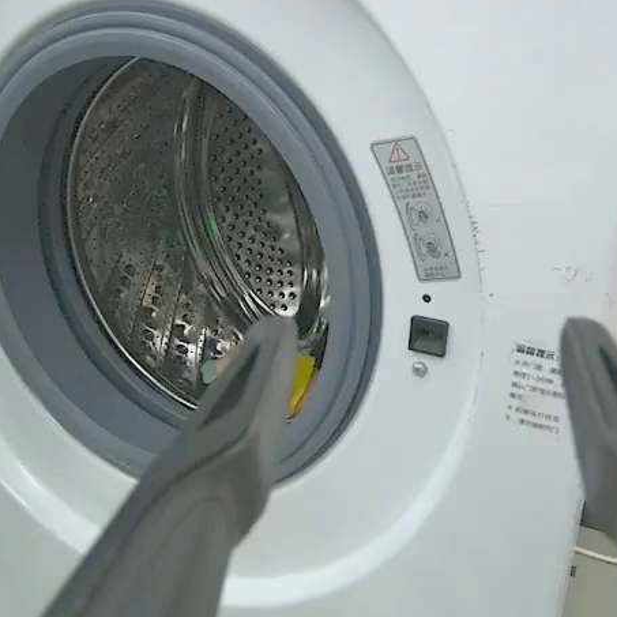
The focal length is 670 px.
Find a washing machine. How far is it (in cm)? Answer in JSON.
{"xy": [233, 81], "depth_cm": 38.2}
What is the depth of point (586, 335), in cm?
10.3
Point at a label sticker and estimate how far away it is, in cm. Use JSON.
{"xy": [397, 151], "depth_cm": 36.1}
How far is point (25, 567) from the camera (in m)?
0.573
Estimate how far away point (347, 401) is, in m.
0.420
